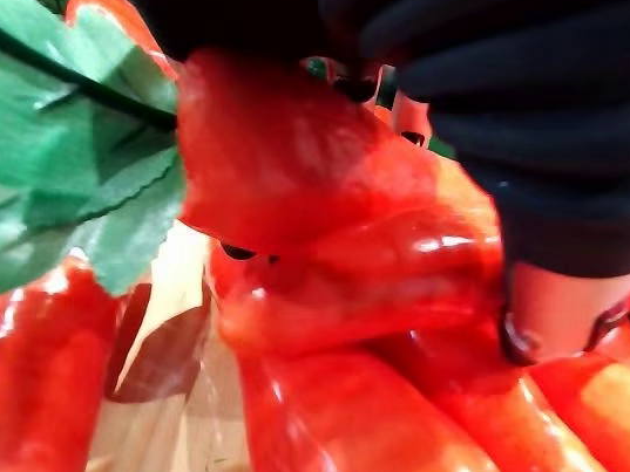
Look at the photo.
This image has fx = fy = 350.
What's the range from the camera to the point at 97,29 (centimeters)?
9.5 centimeters.
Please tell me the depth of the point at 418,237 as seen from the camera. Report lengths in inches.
Maybe 3.5 inches.
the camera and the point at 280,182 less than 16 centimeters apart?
yes
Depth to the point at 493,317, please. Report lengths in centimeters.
About 9.5 centimeters from the camera.
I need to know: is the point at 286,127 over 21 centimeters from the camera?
no
